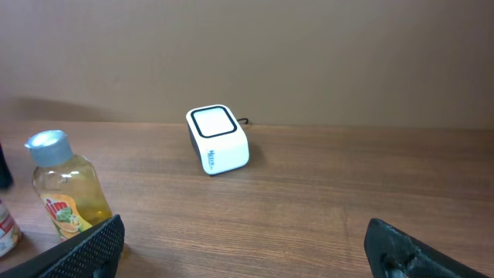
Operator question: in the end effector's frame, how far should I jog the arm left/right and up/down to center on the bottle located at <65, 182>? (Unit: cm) Left: 17.5 centimetres and down: 6.9 centimetres.
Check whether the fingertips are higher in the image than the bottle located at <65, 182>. No.
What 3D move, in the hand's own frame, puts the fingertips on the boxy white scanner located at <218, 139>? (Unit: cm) Left: 4.7 centimetres, down: 11.3 centimetres and forward: 32.8 centimetres.
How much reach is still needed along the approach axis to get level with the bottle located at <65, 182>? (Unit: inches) 5.1 inches.
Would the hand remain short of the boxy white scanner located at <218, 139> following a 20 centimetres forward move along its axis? Yes.
